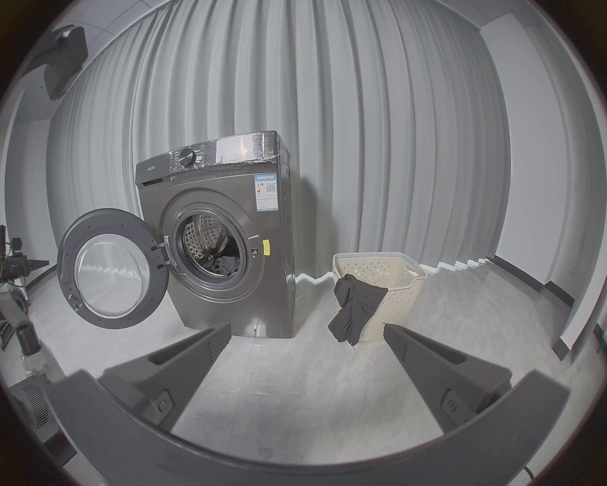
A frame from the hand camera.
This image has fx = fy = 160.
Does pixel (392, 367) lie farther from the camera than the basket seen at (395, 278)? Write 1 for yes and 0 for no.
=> 0
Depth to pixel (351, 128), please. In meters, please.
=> 0.862
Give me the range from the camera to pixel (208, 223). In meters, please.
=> 0.819
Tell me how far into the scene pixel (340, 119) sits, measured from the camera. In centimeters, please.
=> 87.2
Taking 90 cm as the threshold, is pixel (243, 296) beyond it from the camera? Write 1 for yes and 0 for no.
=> 0
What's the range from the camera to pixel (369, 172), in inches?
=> 38.5
